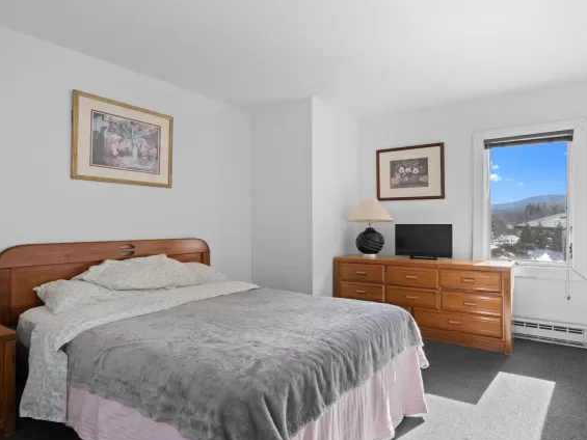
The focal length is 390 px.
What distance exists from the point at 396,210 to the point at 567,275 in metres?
1.86

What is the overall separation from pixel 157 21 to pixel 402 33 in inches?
65.9

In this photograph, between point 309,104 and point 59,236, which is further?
point 309,104

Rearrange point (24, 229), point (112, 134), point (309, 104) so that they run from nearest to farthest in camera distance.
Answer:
point (24, 229), point (112, 134), point (309, 104)

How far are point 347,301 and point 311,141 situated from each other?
6.63 feet

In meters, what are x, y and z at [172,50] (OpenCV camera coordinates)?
(-0.93, -1.32, 3.05)

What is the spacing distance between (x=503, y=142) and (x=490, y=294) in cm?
162

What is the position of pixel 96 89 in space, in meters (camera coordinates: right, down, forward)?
(-1.60, -1.06, 3.22)

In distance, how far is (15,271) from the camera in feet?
8.88

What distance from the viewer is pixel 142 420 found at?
1.65 m

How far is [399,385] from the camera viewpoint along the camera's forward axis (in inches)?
92.1

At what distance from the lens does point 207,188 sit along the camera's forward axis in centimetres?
416

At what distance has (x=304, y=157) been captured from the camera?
419 centimetres

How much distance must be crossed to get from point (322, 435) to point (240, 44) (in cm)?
261

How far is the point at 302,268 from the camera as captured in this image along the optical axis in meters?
4.22

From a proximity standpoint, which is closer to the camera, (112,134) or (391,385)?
(391,385)

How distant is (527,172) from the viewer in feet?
13.1

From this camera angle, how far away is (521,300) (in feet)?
13.0

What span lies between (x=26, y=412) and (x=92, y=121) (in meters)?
2.10

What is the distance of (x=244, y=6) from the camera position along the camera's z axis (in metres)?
2.41

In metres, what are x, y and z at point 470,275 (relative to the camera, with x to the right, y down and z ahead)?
(1.68, 0.53, 3.68)

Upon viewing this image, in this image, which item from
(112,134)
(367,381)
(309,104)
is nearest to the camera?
(367,381)

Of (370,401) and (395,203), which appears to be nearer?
(370,401)
